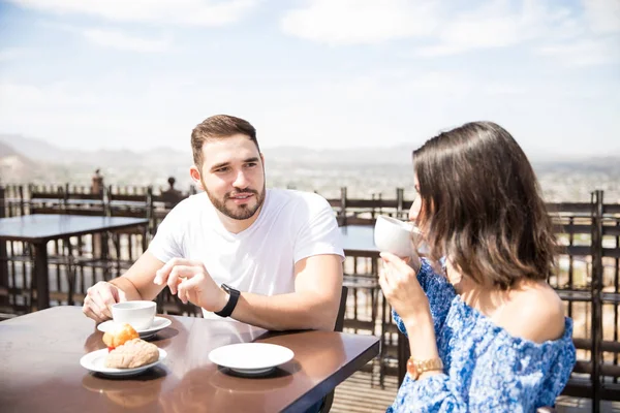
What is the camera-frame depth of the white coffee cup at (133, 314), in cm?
150.7
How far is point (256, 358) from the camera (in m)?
1.32
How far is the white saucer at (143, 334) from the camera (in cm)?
159.1
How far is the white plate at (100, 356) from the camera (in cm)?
129.4
